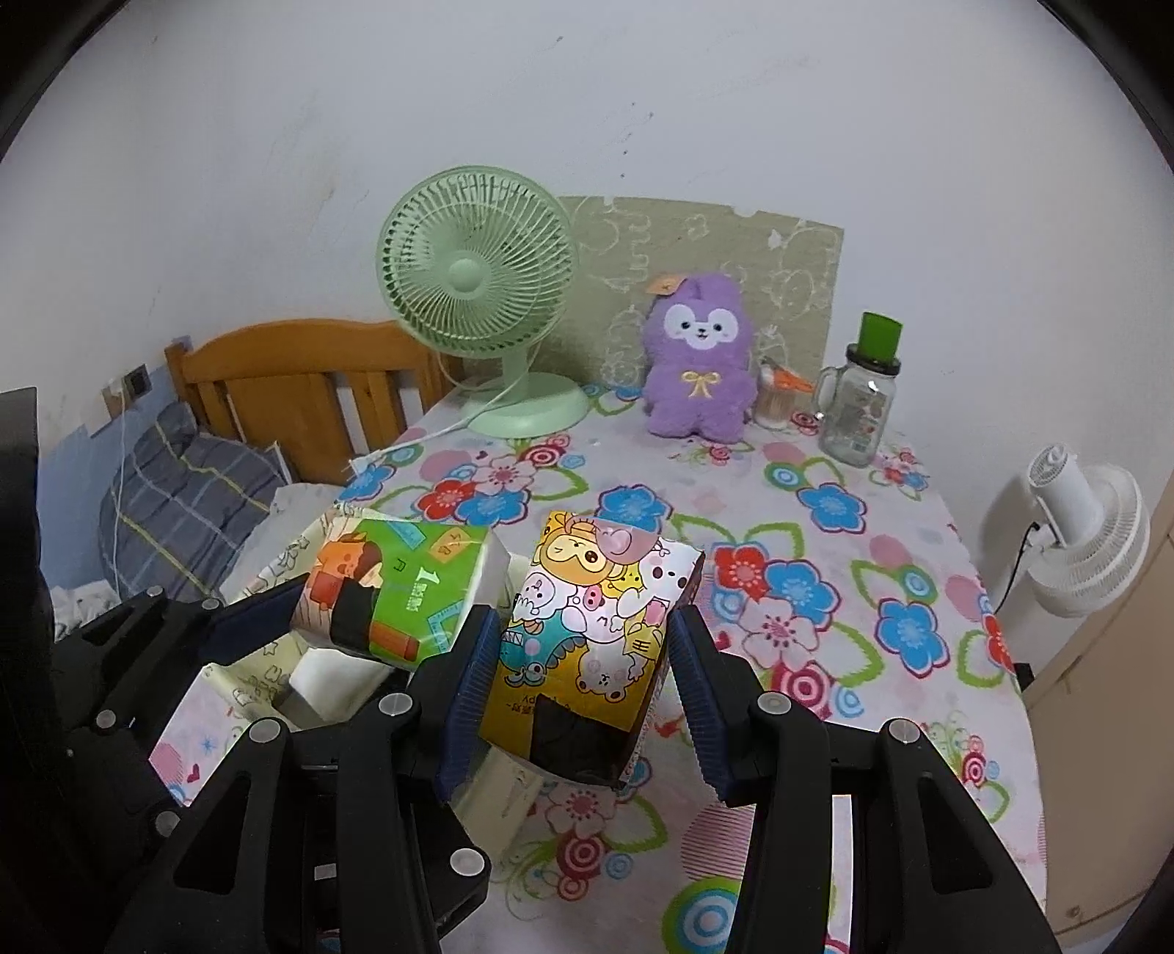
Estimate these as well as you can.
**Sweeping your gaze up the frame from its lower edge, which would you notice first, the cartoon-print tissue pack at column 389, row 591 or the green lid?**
the cartoon-print tissue pack

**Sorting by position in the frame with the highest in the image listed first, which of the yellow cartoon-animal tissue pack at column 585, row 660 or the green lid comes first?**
the green lid

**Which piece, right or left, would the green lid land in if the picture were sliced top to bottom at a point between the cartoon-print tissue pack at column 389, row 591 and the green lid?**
right

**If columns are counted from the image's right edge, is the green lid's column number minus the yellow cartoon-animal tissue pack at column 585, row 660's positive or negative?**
negative

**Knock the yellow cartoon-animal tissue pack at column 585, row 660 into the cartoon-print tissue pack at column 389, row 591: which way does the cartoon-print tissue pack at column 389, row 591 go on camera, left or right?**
left

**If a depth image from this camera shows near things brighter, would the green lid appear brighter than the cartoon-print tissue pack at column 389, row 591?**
no

